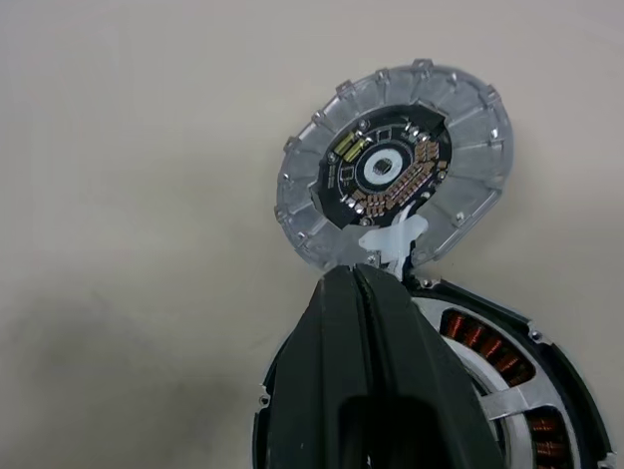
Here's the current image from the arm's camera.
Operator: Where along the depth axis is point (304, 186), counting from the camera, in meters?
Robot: 0.148 meters
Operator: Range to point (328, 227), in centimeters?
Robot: 13.6 centimeters
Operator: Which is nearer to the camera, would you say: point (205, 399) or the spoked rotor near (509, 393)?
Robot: the spoked rotor near (509, 393)
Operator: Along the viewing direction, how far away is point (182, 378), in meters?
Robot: 0.158 meters
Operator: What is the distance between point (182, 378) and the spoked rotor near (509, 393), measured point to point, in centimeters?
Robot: 11.8 centimeters
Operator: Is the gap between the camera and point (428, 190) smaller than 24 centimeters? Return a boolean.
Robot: true
